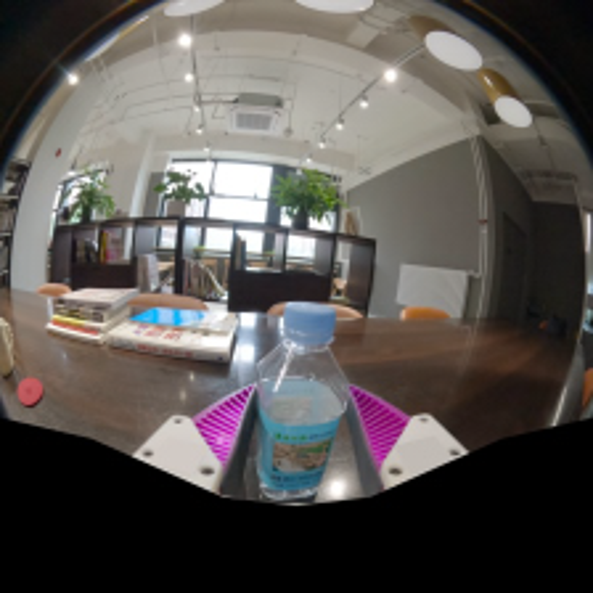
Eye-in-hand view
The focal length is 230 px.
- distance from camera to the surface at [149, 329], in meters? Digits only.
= 0.431
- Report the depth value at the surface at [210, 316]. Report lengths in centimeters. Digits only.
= 60.2
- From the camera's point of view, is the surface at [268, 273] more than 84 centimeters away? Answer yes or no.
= Yes.
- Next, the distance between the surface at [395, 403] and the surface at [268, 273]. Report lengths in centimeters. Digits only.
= 134.8
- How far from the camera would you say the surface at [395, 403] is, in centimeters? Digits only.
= 31.6
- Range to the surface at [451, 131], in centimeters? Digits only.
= 219.3
